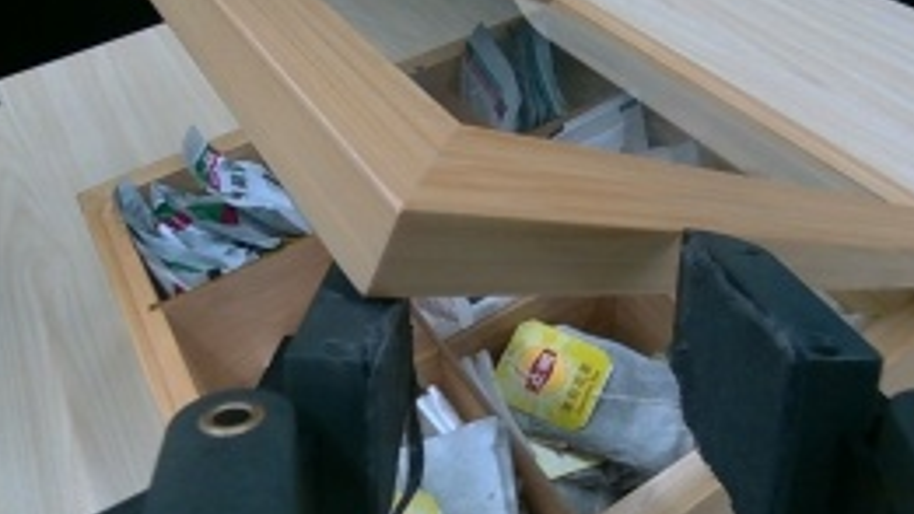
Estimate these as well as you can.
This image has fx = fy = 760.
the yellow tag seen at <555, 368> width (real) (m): 0.032
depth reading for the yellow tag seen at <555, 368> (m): 0.235
